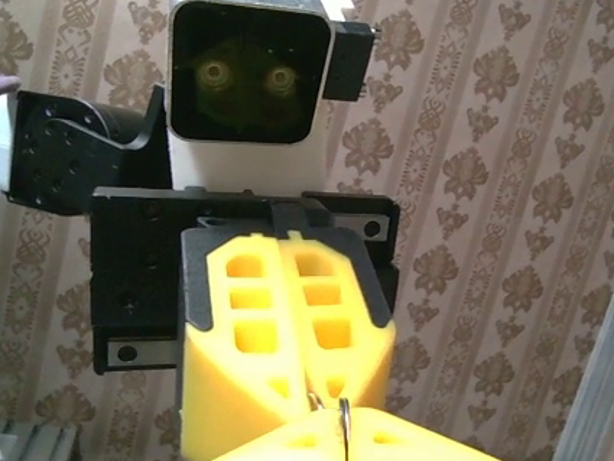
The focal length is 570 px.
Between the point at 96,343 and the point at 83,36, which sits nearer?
the point at 96,343

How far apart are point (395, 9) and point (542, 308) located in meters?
0.470

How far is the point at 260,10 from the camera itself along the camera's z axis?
0.147 meters

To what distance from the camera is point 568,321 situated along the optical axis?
82.3 centimetres

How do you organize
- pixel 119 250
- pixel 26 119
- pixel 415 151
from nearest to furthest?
1. pixel 119 250
2. pixel 26 119
3. pixel 415 151

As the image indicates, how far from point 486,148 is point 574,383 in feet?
1.334

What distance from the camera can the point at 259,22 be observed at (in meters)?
0.149

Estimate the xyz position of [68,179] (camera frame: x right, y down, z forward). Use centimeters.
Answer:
(-10.9, -2.3, 26.5)

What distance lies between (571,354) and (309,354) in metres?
0.834

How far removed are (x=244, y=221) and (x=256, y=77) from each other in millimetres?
42

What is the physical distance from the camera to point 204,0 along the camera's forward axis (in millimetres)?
143

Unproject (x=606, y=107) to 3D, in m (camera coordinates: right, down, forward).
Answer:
(0.416, -0.171, 0.755)

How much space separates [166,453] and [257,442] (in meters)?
0.730

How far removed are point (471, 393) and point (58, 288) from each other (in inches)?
22.70

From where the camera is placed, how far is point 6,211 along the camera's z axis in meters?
0.635

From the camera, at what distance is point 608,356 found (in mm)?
830

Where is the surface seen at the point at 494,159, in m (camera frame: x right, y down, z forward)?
(0.252, -0.095, 0.741)

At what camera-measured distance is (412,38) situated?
682 mm

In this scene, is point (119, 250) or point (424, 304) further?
point (424, 304)

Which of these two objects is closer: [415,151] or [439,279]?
[415,151]

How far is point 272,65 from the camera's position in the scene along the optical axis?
159mm

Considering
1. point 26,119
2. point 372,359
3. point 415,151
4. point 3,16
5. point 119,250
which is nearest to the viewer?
point 372,359

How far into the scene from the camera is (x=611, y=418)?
2.734 feet
